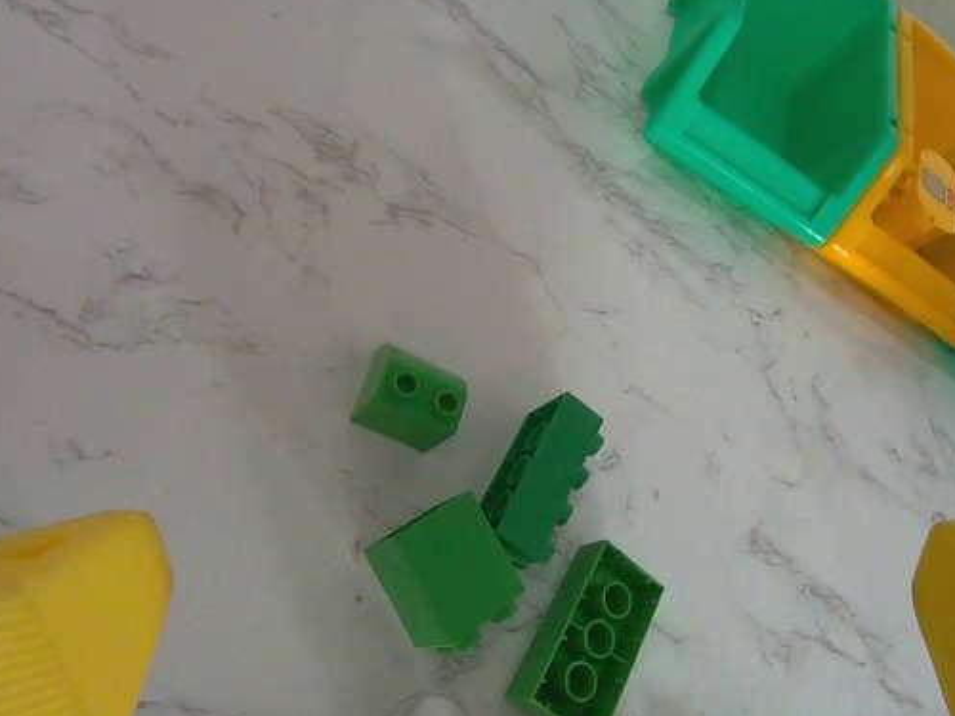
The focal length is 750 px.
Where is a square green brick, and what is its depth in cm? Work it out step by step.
Pixel: (449, 579)
Endpoints: (415, 520), (480, 634)
Span in the image = sqrt((480 - 415)^2 + (634 - 520)^2) = 131 px
True span ≈ 4.2 cm
Distance = focal length * true span / span in the image = 750 * 4.2 / 131 = 24.0 cm
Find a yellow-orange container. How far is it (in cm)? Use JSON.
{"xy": [950, 283], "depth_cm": 43.4}
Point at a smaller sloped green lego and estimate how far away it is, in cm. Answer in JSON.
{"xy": [526, 503], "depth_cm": 26.1}
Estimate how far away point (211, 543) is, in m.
0.235
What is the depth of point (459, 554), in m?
0.242
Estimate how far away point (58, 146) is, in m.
0.258
